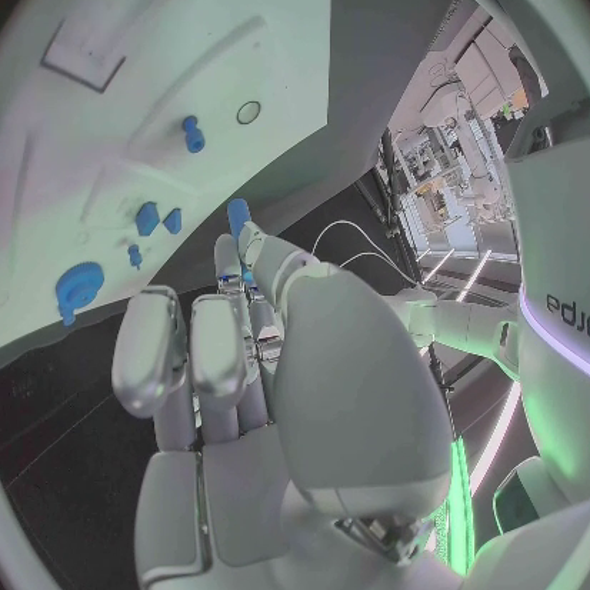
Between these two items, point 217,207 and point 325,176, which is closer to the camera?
point 217,207

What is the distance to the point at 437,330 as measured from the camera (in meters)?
0.364

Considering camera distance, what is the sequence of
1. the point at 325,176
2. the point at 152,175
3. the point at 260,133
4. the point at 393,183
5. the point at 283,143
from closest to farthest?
the point at 152,175
the point at 260,133
the point at 283,143
the point at 325,176
the point at 393,183

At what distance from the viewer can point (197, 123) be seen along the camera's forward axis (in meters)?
0.113

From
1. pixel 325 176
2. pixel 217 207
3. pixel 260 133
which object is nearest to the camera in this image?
pixel 260 133

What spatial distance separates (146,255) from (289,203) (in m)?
0.318

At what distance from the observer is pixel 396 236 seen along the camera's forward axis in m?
0.640

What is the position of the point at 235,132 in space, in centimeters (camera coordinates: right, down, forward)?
(-5.4, -11.7, 14.6)

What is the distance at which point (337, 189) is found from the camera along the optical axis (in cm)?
55.7

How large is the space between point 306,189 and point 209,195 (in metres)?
0.259

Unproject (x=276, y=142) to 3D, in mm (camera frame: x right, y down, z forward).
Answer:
(-23, -144, 200)

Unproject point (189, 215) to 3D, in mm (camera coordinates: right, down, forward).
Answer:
(-134, -82, 217)

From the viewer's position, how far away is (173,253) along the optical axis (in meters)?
0.281

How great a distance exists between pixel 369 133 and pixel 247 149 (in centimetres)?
26.1

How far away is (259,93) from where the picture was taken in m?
0.124

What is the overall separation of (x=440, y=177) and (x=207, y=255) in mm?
3455

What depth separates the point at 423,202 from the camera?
2.703 m

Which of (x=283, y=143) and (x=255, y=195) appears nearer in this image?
(x=283, y=143)

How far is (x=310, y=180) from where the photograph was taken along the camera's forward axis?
382mm

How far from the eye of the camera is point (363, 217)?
645mm

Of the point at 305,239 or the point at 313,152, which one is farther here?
the point at 305,239

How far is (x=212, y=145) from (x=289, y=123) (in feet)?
0.292

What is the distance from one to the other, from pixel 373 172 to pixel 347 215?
7.73 inches
